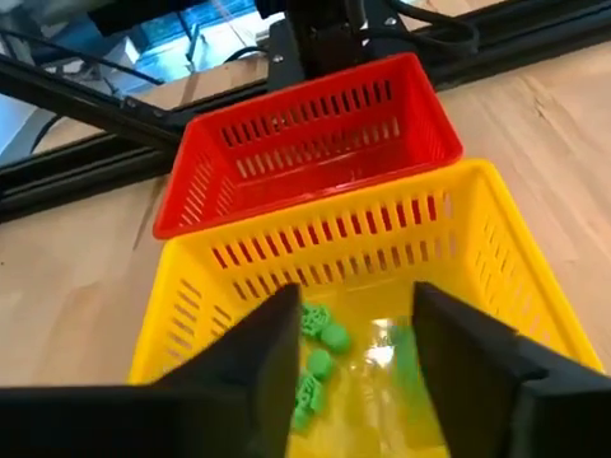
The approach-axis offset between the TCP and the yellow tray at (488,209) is 6.4 centimetres.
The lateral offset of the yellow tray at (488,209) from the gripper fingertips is 5.7 centimetres to the right.
